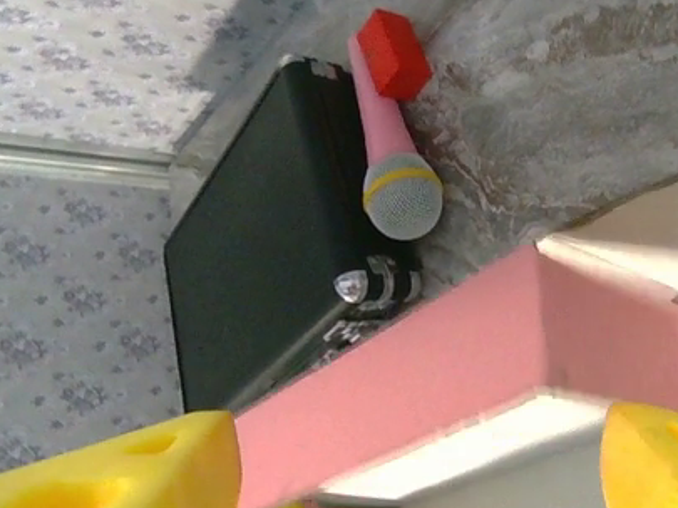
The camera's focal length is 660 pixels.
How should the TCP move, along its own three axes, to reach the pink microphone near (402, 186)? 0.7 centimeters to the left, 9.8 centimeters down, 29.9 centimeters forward
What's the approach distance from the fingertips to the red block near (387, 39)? around 38.5 centimeters
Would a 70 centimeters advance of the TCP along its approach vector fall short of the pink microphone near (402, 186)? no
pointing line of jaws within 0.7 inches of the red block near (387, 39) no
